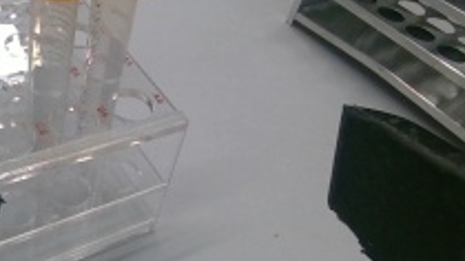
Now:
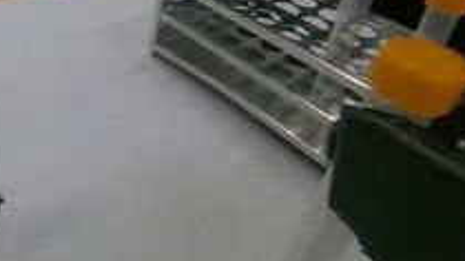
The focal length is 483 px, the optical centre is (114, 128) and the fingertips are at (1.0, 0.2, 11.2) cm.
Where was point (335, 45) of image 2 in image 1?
out of view
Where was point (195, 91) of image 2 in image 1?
[341, 66]
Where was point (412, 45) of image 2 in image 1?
out of view
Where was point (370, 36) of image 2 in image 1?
out of view
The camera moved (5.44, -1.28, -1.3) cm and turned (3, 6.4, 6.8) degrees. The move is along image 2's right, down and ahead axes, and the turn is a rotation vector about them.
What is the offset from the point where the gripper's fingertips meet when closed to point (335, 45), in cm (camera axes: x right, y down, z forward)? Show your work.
Same point in image 1: out of view, so can't triangulate
Depth by eye ≈ 30.4 cm
Right of the camera = (x - centre x) * depth / focal length = (335 - 114) * 30.4 / 483 = 13.9 cm
Down from the camera = (y - centre y) * depth / focal length = (45 - 128) * 30.4 / 483 = -5.2 cm
From the fingertips = (right, down, depth) - fingertips = (13.9, -5.2, 30.4) - (1.0, 0.2, 11.2) = (12.9, -5.4, 19.2) cm
Between the fingers? no
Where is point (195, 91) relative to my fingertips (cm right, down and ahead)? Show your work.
Same point in image 1: (341, 66)
Lens distortion: small
With the camera's turn undone = (341, 66) rotated by (-3, -6.4, -6.8) degrees = (270, 72)
Disparity in x = 270 - 195 = 75 px
Pixels from centre = 270 - 114 = 156 px
Depth = (focal length * move right - pixels from centre * move ahead) / disparity = (483 * 5.44 - 156 * (-1.3)) / 75 = (2627.52 - (-202.8)) / 75 = 2830.32 / 75 = 37.7 cm
Right of the camera = (x - centre x) * depth / focal length = (195 - 114) * 37.7 / 483 = 6.3 cm
Down from the camera = (y - centre y) * depth / focal length = (91 - 128) * 37.7 / 483 = -2.9 cm
From the fingertips = (right, down, depth) - fingertips = (6.3, -2.9, 37.7) - (1.0, 0.2, 11.2) = (5.3, -3.1, 26.5) cm
Between the fingers? no
